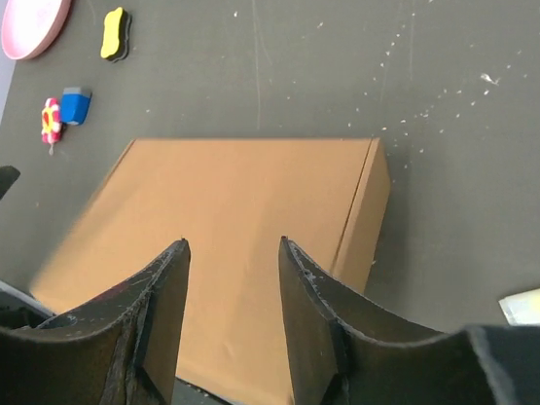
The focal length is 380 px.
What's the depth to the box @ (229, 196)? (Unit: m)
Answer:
approx. 0.288 m
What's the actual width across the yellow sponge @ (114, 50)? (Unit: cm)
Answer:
approx. 3.5 cm
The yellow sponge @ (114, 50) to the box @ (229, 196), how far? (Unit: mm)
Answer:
approx. 349 mm
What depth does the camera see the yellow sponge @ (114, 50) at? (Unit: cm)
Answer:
approx. 52.1 cm
